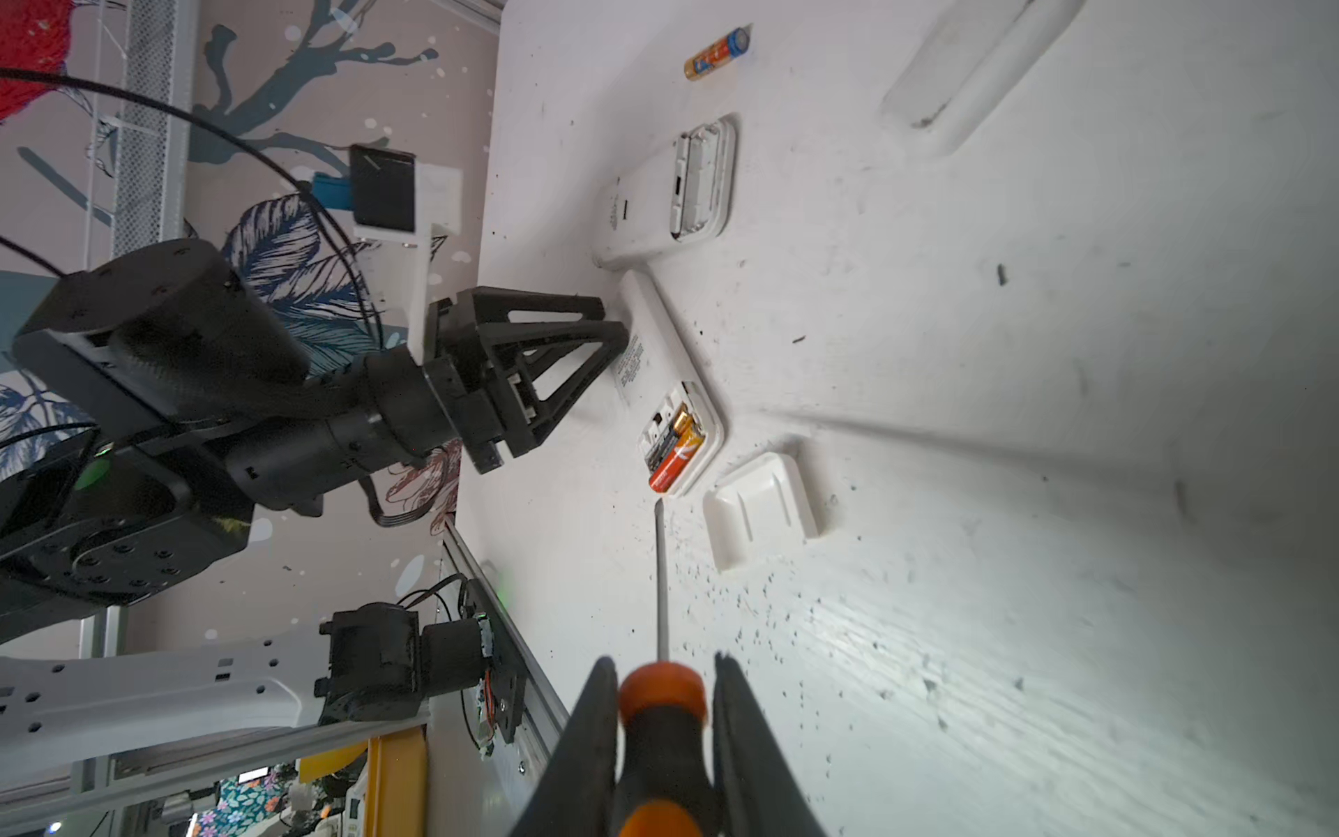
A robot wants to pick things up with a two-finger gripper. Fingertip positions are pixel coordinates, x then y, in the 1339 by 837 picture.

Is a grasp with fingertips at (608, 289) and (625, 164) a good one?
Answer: No

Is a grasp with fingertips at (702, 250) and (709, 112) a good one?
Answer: No

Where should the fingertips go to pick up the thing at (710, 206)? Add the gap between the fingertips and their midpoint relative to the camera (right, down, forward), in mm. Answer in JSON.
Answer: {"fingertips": [[671, 277], [688, 124]], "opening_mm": 80, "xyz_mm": [7, -110, 265]}

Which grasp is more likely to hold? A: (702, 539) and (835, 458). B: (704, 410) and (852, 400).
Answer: A

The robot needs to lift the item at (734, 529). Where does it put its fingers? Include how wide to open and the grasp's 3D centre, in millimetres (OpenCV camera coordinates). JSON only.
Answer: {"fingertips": [[743, 446], [775, 560]], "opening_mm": 47, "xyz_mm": [39, 36, 203]}

